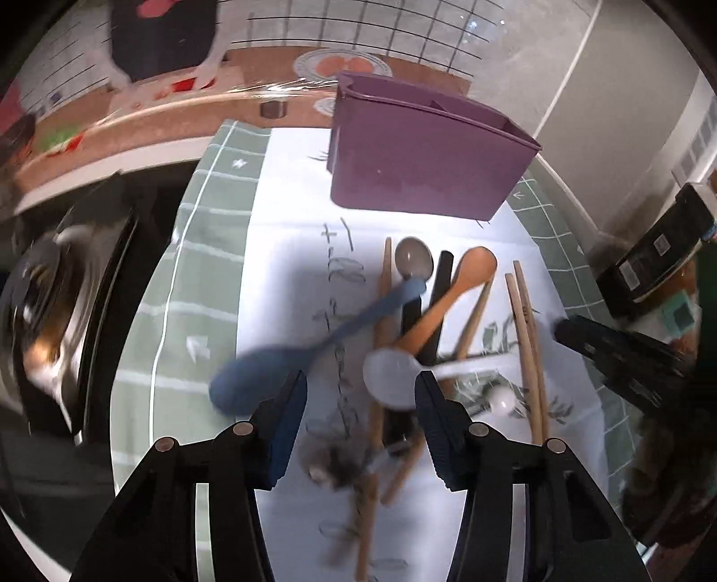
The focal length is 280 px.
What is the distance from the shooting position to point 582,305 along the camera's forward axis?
236mm

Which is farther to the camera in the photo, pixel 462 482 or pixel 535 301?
pixel 535 301

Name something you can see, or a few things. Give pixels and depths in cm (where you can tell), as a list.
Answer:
- stove [54, 305]
- white spoon [390, 376]: 14.4 cm
- purple two-compartment caddy [421, 166]: 19.8 cm
- blue spoon [256, 376]: 13.8 cm
- dark sauce bottle [654, 260]
- metal spoon [413, 260]: 21.4 cm

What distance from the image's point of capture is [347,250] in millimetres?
206

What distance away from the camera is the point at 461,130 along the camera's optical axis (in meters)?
0.167

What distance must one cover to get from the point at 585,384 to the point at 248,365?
279 millimetres

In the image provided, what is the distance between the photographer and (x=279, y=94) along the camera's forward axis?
24.8cm

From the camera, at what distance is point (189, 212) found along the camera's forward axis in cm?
17.8

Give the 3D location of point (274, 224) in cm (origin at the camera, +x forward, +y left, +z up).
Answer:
(20.4, 6.7, 6.1)

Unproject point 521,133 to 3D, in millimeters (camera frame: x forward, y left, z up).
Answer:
(202, -162, 169)

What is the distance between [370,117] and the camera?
15.6 cm

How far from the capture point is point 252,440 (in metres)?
0.068

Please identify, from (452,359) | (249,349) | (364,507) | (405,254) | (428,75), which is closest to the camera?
(364,507)

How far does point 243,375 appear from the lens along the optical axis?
13.4 cm

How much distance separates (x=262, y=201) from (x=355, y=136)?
0.096 m

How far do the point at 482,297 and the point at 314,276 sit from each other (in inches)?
5.30

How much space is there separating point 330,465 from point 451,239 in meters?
0.208

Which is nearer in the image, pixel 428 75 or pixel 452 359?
pixel 452 359
